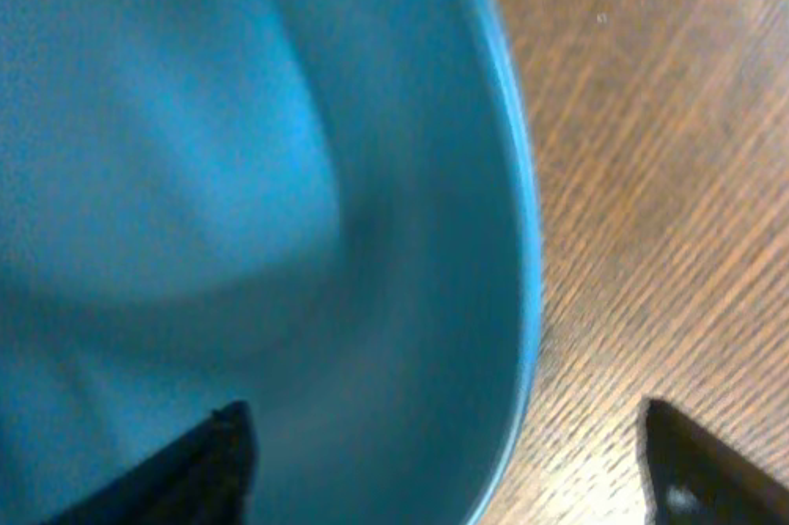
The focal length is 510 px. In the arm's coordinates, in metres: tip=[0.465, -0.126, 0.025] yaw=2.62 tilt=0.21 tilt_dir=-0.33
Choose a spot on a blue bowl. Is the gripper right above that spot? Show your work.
Blue bowl: at (239, 197)
Where the gripper would land: (455, 353)
Error right in the image ~ -0.050 m
Error up in the image ~ 0.031 m
Image right, in the arm's axes = (cos(yaw), sin(yaw)) = (cos(2.62), sin(2.62)) = (-0.867, 0.498)
Image up, in the arm's axes = (-sin(yaw), cos(yaw)) = (-0.498, -0.867)
Move = error right * image right + error up * image up = -0.050 * (-0.867, 0.498) + 0.031 * (-0.498, -0.867) = (0.028, -0.052) m
Target = tip + move = (0.465, -0.126) + (0.028, -0.052) = (0.493, -0.178) m
Length of the move = sqrt(0.028**2 + (-0.052)**2) = 0.059 m
Lined up (within 0.02 m)? 0.059 >= 0.02, so no
